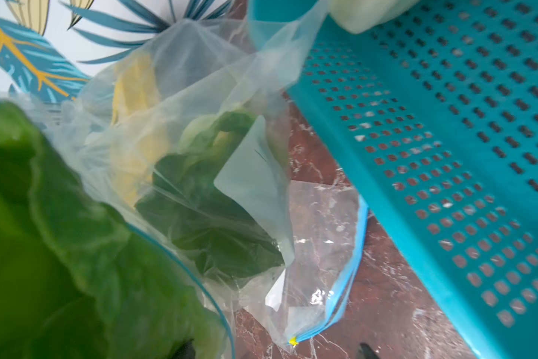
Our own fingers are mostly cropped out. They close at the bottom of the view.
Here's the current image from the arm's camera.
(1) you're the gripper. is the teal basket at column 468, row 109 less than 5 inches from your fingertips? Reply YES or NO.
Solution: NO
